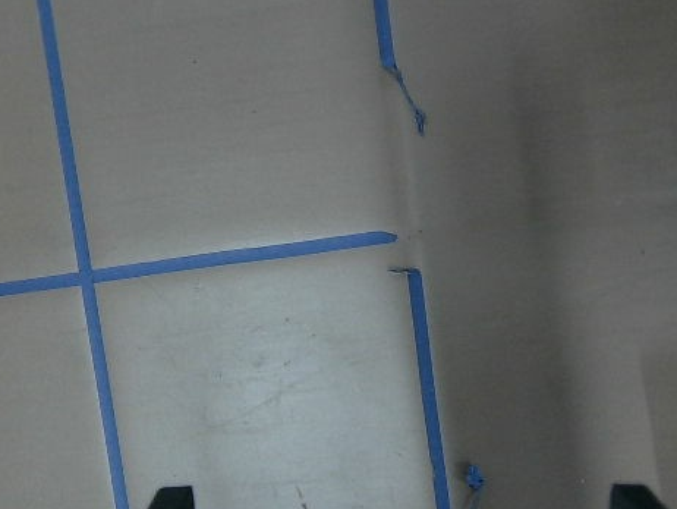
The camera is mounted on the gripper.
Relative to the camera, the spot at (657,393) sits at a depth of 480 millimetres.
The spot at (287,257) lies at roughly 495 millimetres from the camera.
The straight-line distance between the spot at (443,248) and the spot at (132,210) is 228 millimetres.
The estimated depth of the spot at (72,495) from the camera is 521 millimetres.
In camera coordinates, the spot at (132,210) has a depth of 502 millimetres.
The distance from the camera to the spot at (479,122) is 478 millimetres.
